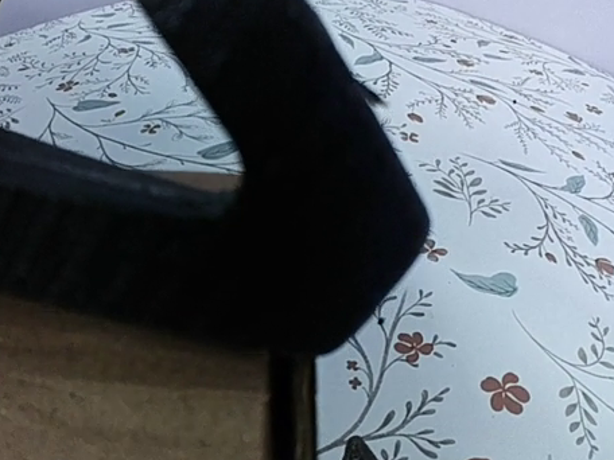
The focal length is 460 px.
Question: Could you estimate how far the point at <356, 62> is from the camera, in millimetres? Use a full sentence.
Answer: The distance between the lens and the point at <356, 62> is 340 millimetres.

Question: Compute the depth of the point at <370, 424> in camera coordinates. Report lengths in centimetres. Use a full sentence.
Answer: The range from the camera to the point at <370, 424> is 12.8 centimetres.

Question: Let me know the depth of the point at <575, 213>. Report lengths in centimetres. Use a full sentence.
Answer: The point at <575, 213> sits 21.3 centimetres from the camera.

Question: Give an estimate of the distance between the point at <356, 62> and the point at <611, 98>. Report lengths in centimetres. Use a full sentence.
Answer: The vector from the point at <356, 62> to the point at <611, 98> has a length of 24.3 centimetres.

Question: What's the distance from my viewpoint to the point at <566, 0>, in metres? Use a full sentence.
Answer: The distance from the camera to the point at <566, 0> is 0.411 metres.

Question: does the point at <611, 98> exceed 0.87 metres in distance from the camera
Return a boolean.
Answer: False

